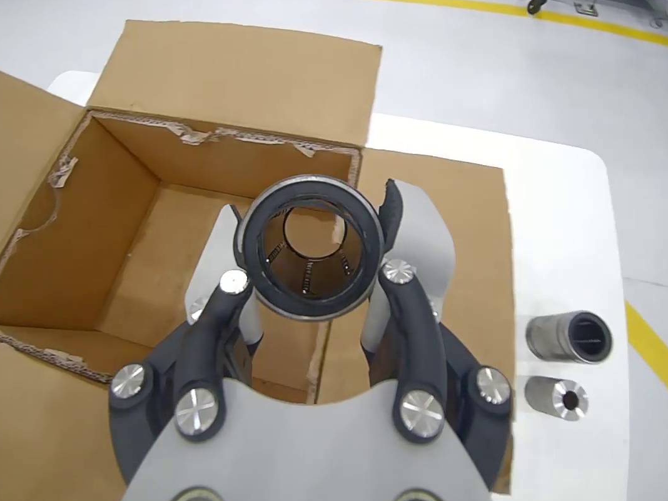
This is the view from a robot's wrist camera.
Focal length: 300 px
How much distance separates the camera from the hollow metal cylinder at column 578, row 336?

approximately 28.2cm

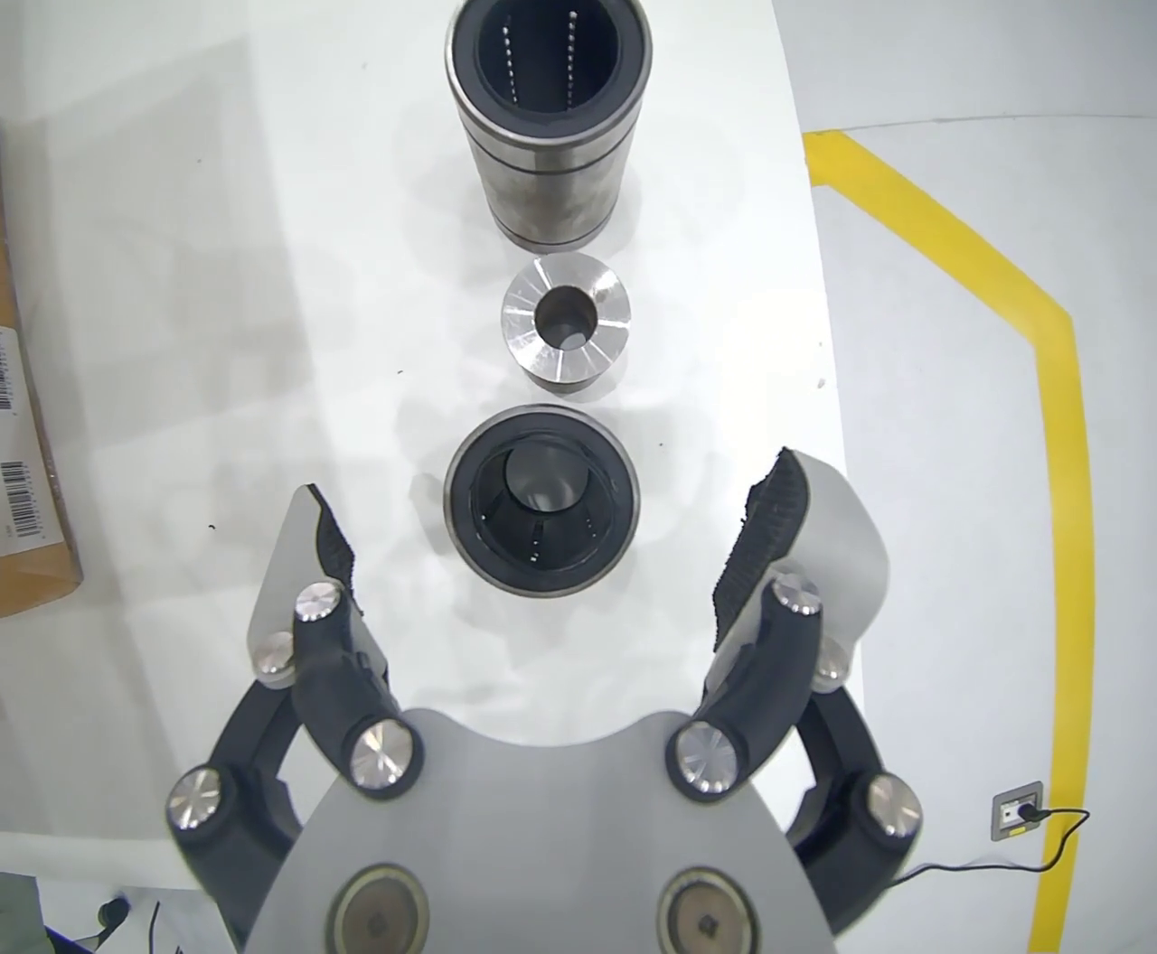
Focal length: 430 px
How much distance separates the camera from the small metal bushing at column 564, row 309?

approximately 12.8cm

